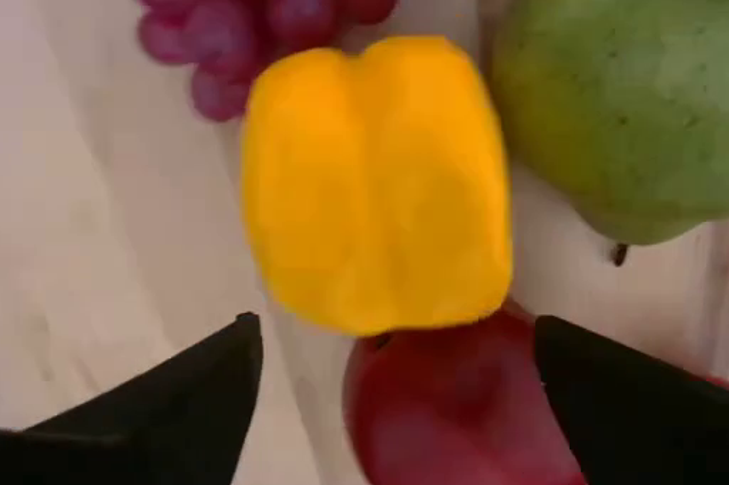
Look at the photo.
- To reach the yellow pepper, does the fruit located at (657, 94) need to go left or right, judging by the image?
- Left
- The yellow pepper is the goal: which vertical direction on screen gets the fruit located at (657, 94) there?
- Down
